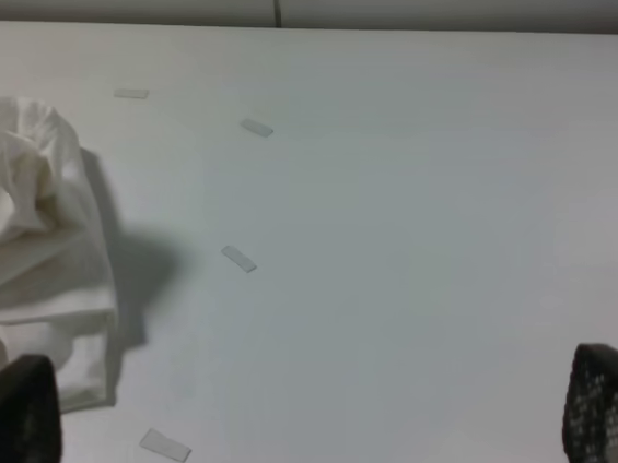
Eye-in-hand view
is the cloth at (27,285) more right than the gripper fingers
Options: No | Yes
No
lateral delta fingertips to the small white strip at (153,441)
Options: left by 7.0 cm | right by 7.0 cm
left by 7.0 cm
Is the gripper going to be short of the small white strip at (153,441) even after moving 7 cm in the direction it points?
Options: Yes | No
Yes
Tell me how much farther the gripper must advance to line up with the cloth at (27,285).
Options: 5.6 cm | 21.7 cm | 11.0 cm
21.7 cm
